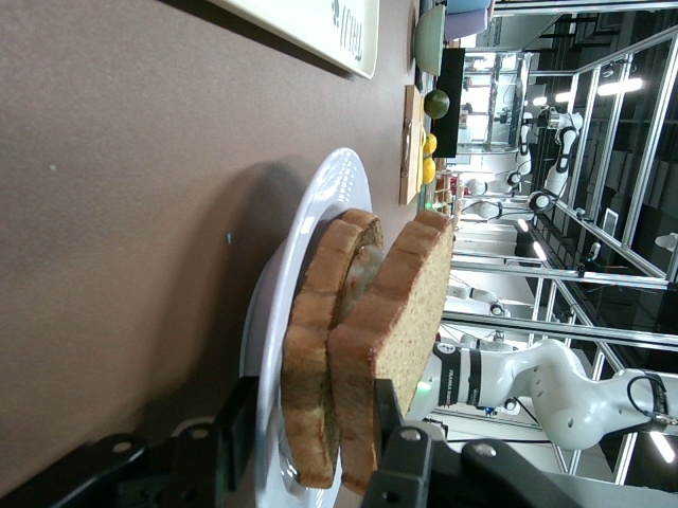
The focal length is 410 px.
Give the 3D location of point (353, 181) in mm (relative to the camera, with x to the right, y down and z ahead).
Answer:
(6, -45, 238)

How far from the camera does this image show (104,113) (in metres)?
0.104

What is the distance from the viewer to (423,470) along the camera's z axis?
0.100m

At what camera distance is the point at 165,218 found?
13.2cm

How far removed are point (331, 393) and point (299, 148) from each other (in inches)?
5.67

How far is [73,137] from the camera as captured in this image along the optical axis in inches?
3.78

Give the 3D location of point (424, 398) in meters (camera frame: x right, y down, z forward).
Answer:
(0.162, 0.276, 0.808)

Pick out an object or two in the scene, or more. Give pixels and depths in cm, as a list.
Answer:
- top slice (408, 287): 18.1 cm

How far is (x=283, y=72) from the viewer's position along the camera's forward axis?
0.697 feet

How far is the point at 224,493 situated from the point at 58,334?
0.062m

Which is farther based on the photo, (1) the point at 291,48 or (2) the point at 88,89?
(1) the point at 291,48

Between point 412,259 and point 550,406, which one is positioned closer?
point 412,259

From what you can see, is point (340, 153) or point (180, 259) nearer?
point (180, 259)

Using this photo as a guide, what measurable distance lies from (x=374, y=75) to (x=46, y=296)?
44.5cm

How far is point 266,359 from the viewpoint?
0.427ft

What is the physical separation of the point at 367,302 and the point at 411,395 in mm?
105

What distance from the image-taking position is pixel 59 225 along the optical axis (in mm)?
95

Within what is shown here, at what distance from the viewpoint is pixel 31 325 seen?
9.0 cm
